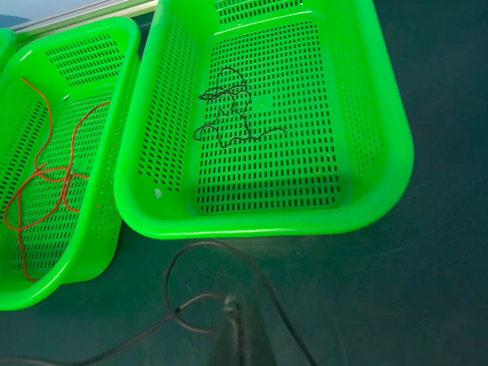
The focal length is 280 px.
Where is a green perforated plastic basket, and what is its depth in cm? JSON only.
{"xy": [267, 143], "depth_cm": 36.2}
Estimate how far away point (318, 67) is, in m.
0.392
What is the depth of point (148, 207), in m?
0.287
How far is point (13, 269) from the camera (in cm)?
38.4
